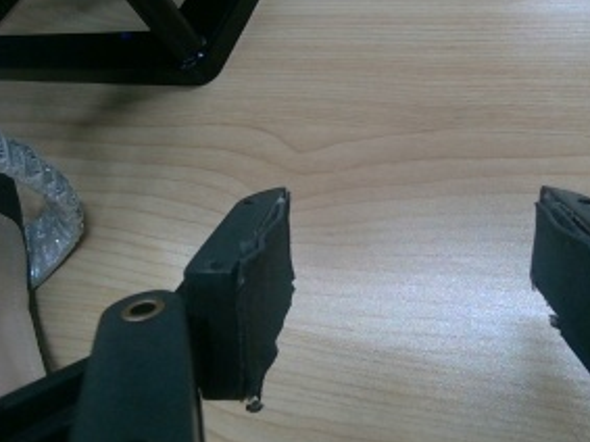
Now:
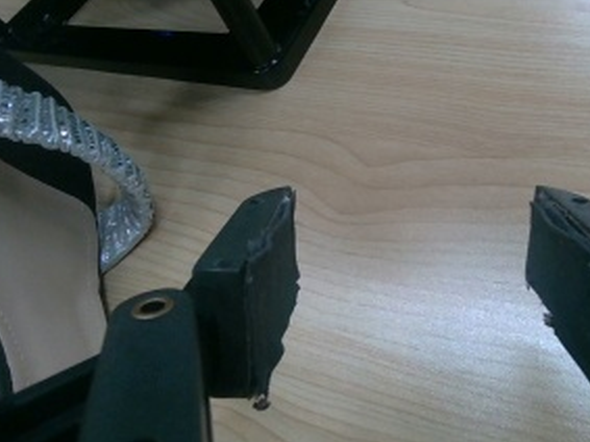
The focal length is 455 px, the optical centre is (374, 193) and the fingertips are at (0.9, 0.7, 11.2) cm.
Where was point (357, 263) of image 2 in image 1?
[310, 253]
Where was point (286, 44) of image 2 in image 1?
[212, 37]
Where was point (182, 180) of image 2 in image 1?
[113, 184]
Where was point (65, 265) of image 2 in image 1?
out of view
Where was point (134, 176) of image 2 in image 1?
[54, 183]
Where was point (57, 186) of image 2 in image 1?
out of view
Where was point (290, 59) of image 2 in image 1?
[218, 51]
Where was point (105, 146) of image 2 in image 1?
[17, 155]
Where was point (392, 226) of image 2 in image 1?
[327, 210]
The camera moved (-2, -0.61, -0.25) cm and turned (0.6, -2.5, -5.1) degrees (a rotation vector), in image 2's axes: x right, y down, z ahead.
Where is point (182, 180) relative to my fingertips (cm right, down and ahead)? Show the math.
Match in image 1: (113, 184)
Lens distortion: small
Without the rotation = (113, 184) rotated by (-0.6, 2.5, 5.1) degrees = (140, 167)
Shift in x = 140 − 182 = -42 px
Pixels from centre = 140 − 374 = -234 px
Depth = (focal length × move right − pixels from centre × move ahead) / shift = (455 × (-2) − (-234) × (-0.25)) / (-42) = (-910 − 58.5) / (-42) = -968.5 / (-42) = 23.1 cm
Right of the camera = (x − centre x) × depth / focal length = (182 − 374) × 23.1 / 455 = -9.7 cm
Down from the camera = (y − centre y) × depth / focal length = (180 − 193) × 23.1 / 455 = -0.7 cm
From the fingertips = (right, down, depth) − fingertips = (-9.7, -0.7, 23.1) − (0.9, 0.7, 11.2) = (-10.6, -1.4, 11.9) cm
Is that point where the fingertips would close? no
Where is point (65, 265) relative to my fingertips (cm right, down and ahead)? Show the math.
Match in image 1: out of view, so can't triangulate
Depth ≈ 18.7 cm
Right of the camera = (x − centre x) × depth / focal length = (65 − 374) × 18.7 / 455 = -12.7 cm
Down from the camera = (y − centre y) × depth / focal length = (265 − 193) × 18.7 / 455 = 3.0 cm
From the fingertips = (right, down, depth) − fingertips = (-12.7, 3.0, 18.7) − (0.9, 0.7, 11.2) = (-13.6, 2.3, 7.5) cm
Is that point where the fingertips would close? no
